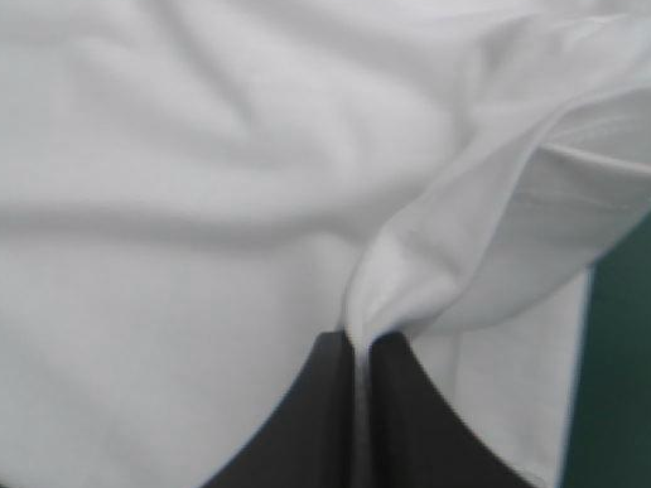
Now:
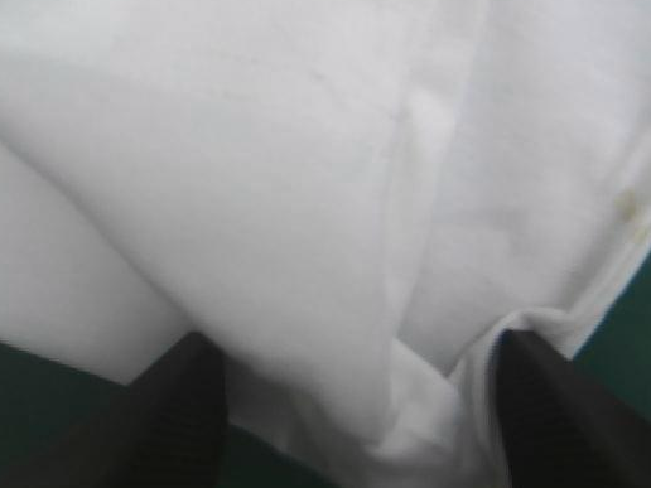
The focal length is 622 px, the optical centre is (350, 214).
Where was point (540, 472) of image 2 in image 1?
on the gripper
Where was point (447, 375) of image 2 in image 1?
out of view
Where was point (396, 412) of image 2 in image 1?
out of view
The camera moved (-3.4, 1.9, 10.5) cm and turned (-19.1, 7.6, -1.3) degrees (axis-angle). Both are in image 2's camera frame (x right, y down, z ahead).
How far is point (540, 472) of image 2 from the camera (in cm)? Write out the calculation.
Same point in image 1: it moves with the camera, so can't triangulate
Estimated depth ≈ 10.0 cm
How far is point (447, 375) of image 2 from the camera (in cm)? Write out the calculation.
Same point in image 1: out of view, so can't triangulate
Estimated depth ≈ 12.2 cm
